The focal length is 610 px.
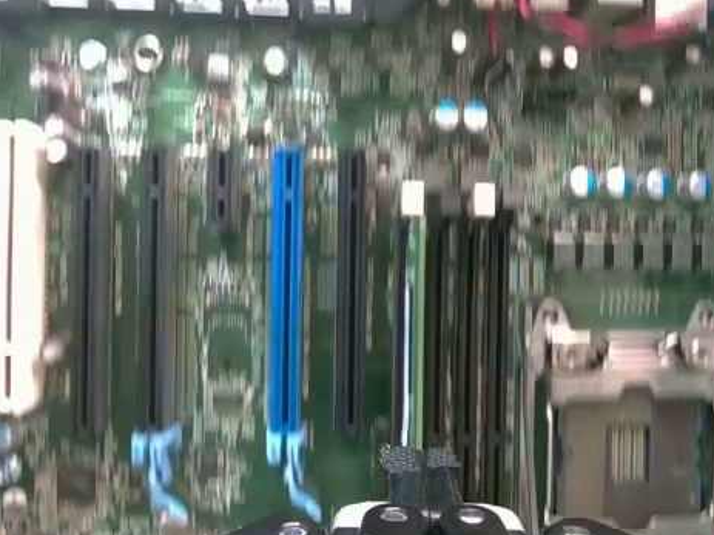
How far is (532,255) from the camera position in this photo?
202 mm

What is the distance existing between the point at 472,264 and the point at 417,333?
1.15 inches

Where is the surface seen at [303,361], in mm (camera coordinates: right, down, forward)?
(-17, 30, 201)

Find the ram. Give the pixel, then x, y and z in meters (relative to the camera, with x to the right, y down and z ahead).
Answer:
(412, 310), at (0.018, 0.014, 0.195)

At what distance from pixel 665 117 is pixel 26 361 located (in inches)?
8.72

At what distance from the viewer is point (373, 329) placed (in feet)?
0.662

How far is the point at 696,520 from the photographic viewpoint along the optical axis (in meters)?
0.204

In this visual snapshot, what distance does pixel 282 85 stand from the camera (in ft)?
0.650

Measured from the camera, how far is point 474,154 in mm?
200

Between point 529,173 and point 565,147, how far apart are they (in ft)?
0.051

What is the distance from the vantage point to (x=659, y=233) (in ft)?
0.663

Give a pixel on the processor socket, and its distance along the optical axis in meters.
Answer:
(631, 401), 0.203 meters

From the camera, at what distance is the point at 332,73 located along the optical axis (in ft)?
0.651

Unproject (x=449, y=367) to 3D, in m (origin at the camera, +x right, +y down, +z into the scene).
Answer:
(0.031, 0.033, 0.200)

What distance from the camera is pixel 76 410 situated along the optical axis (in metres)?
0.197

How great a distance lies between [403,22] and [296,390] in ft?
0.413
